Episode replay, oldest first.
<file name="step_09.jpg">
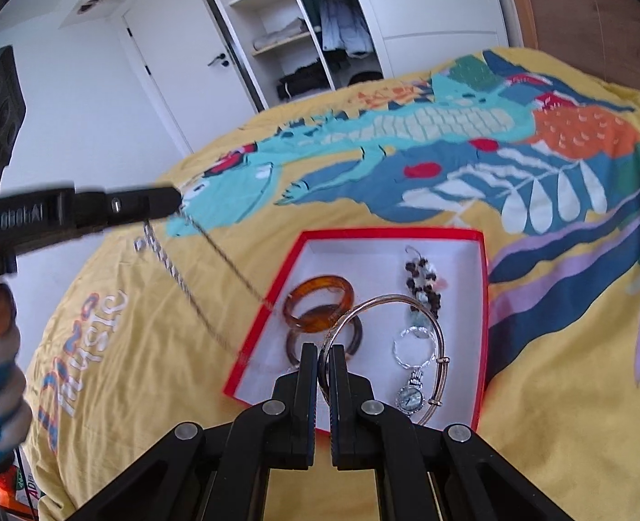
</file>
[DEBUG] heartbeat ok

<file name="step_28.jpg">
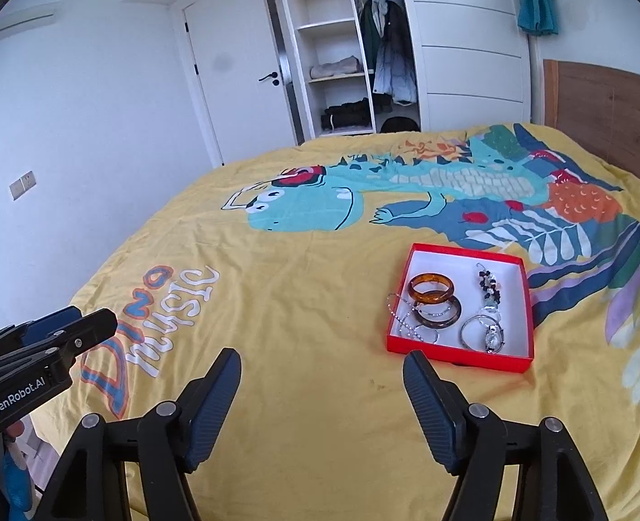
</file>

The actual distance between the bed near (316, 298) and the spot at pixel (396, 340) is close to 17.4cm.
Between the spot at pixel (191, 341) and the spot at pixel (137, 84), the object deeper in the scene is the spot at pixel (137, 84).
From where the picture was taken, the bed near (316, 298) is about 47.3cm away.
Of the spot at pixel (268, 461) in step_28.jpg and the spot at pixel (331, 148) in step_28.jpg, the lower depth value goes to the spot at pixel (268, 461) in step_28.jpg.
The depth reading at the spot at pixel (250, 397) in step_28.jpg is 33.4cm.
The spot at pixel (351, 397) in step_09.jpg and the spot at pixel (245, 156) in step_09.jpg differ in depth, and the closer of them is the spot at pixel (351, 397) in step_09.jpg.
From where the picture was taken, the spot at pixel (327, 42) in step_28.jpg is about 162.1cm away.
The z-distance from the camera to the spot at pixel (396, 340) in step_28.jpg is 34.0cm.
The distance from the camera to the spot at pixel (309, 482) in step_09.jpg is 16.7cm.
